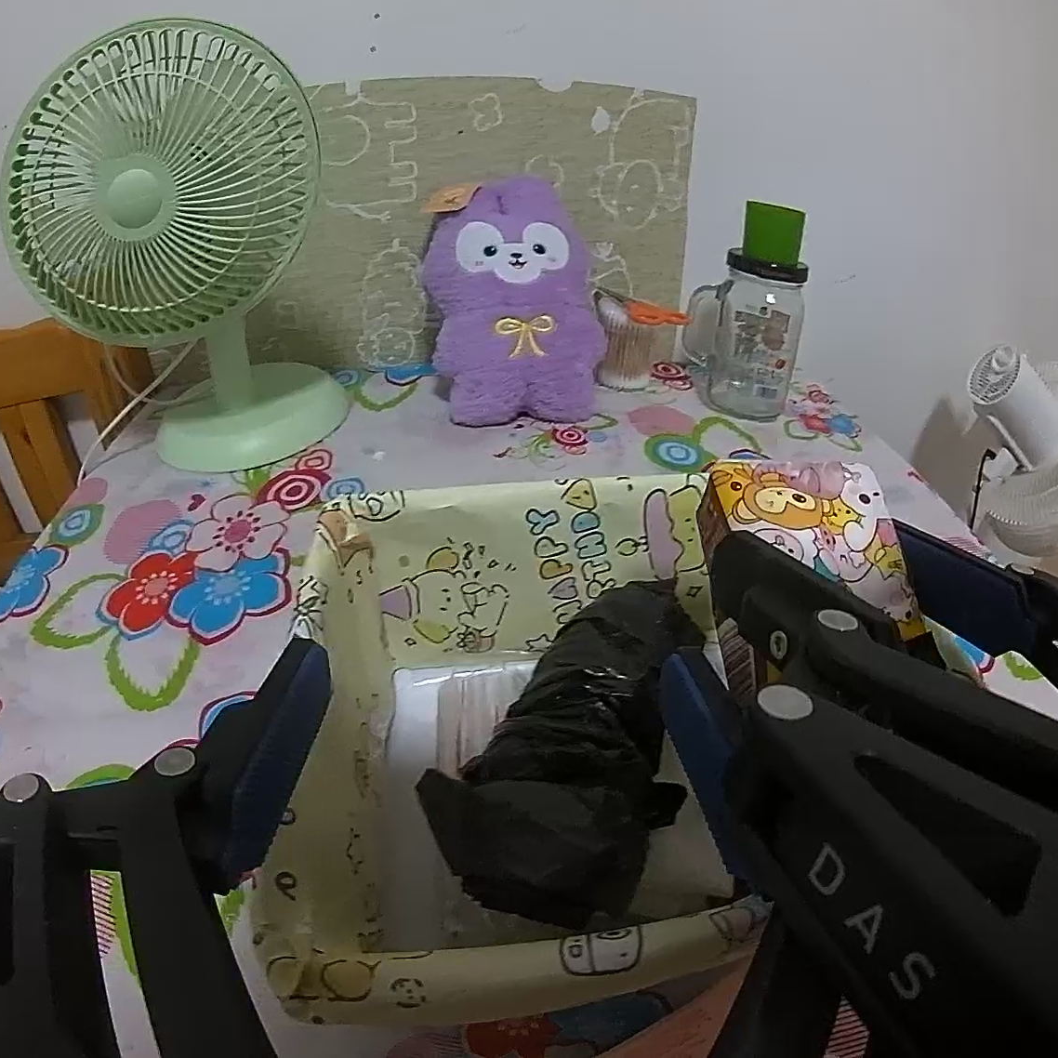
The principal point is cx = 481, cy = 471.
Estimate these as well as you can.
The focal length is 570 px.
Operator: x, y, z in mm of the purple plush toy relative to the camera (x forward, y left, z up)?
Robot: [417, -13, 140]
